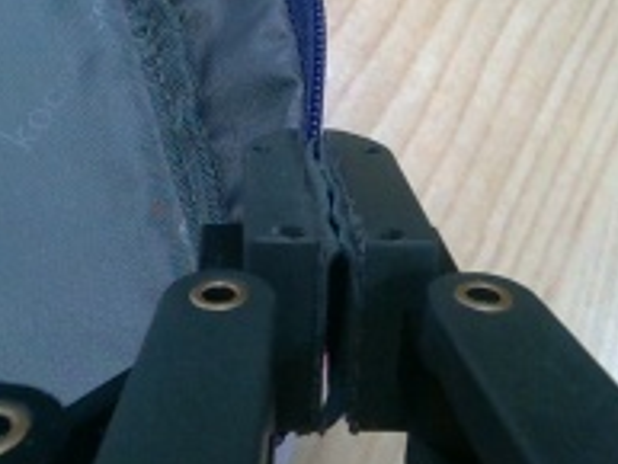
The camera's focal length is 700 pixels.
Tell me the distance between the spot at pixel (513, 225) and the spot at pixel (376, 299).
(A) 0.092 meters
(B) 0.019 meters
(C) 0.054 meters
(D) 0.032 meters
(A)
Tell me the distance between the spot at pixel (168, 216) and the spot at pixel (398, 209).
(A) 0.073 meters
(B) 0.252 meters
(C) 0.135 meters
(A)
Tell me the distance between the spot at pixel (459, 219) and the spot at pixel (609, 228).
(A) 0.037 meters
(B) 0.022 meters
(A)
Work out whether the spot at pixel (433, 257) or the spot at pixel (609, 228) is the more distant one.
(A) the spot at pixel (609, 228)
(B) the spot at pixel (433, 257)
(A)
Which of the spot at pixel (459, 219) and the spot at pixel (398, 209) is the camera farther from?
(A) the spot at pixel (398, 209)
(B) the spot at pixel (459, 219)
(B)
